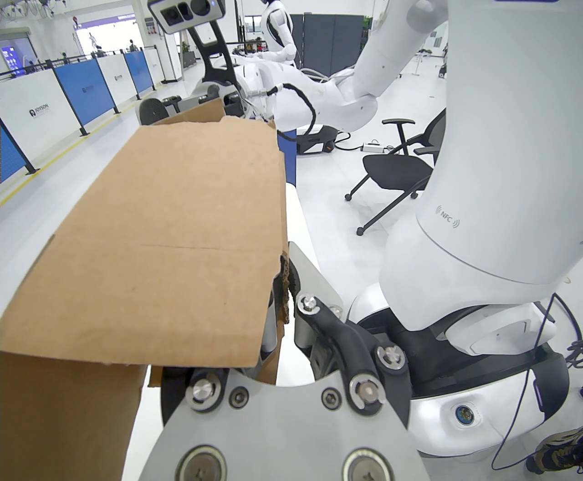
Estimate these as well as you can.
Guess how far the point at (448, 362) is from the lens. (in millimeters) 684 mm from the camera.
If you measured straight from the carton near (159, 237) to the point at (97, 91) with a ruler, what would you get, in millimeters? About 5457 mm apart.
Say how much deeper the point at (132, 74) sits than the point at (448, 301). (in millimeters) Around 4103 mm, I think.
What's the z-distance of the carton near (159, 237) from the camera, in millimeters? About 73 mm.
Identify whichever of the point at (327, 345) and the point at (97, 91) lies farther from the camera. The point at (97, 91) is further away.
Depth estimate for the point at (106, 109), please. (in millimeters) Close to 3782 mm.
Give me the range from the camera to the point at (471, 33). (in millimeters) Somewhere near 182 mm.
